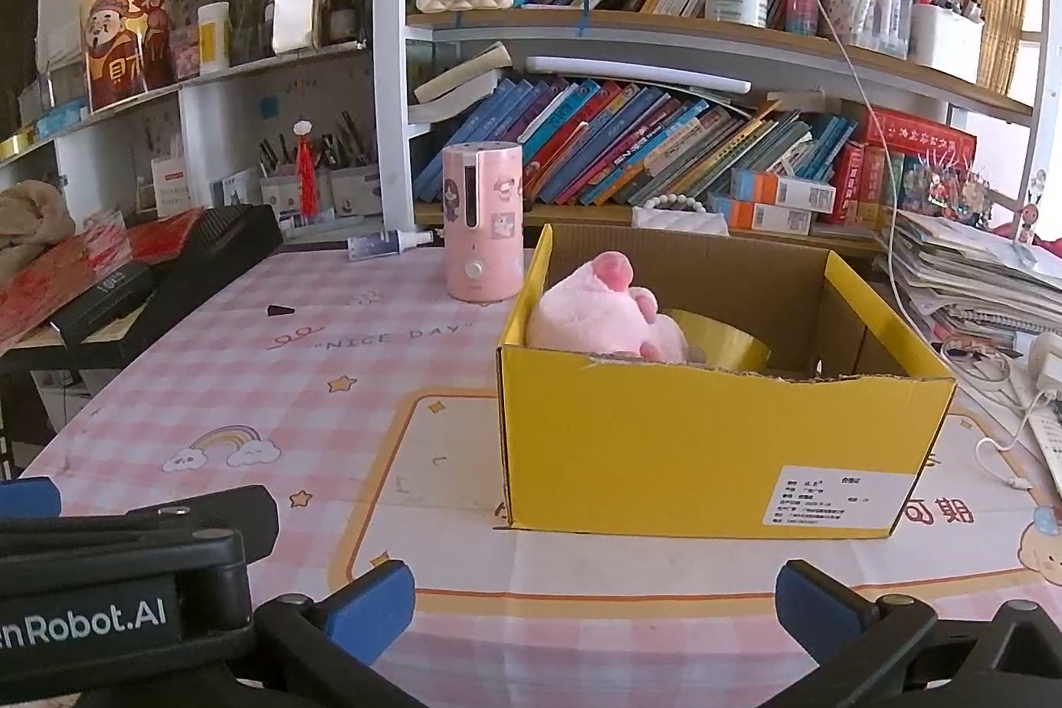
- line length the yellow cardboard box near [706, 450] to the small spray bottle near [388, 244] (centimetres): 60.8
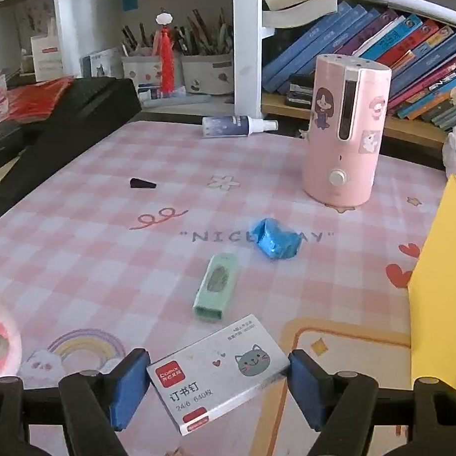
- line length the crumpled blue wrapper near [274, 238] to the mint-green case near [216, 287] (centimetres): 8.0
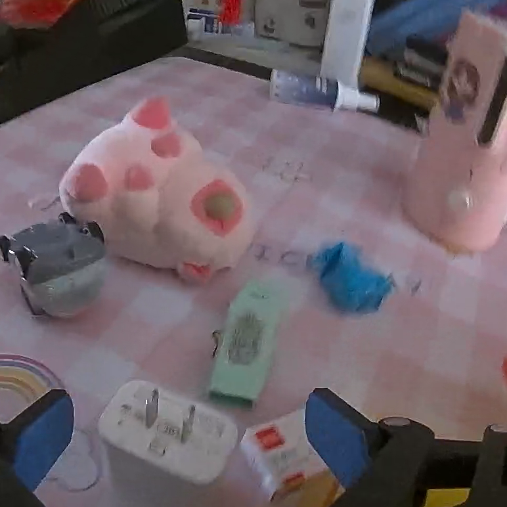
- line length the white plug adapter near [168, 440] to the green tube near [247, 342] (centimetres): 8.7
